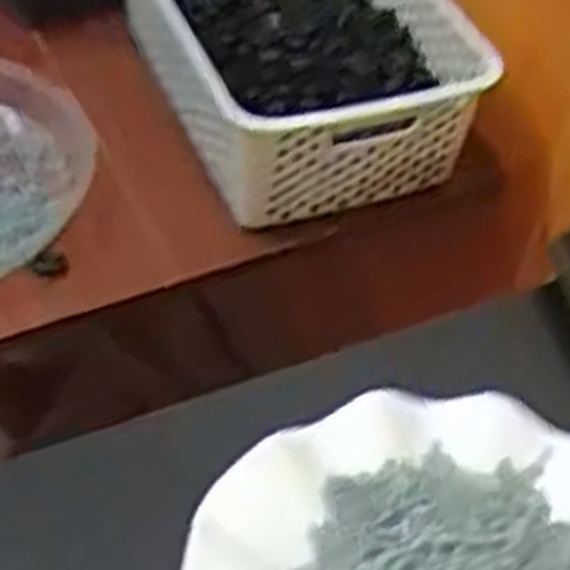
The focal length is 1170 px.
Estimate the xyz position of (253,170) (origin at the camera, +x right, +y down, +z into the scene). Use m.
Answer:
(-0.022, -0.079, 0.808)

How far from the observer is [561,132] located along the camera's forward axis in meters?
0.882

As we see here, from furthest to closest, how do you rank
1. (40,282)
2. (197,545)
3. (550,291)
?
(40,282) → (550,291) → (197,545)

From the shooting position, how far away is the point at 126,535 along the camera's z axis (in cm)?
45.8

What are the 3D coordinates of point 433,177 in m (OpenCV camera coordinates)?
(0.113, -0.082, 0.887)

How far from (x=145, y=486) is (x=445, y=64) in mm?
544

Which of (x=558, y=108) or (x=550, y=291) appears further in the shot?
(x=558, y=108)

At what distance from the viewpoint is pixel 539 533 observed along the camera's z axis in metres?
0.428

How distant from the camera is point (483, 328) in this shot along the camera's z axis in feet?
1.773

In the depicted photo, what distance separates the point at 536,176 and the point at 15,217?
39.8 centimetres

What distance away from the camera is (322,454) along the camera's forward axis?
0.444 meters

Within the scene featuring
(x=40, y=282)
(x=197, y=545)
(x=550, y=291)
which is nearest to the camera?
(x=197, y=545)

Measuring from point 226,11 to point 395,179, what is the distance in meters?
0.194

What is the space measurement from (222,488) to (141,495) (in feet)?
0.145

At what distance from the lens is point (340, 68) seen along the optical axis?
882mm

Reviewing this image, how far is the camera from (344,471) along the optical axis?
0.445 metres

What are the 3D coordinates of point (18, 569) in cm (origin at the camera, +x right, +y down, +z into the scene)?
(-9.9, 10.5, 44.9)

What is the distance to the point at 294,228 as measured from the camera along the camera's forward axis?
86.8cm

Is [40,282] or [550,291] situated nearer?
[550,291]

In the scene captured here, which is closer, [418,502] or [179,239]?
[418,502]

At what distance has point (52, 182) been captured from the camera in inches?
34.48

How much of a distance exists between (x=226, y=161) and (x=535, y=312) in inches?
12.59
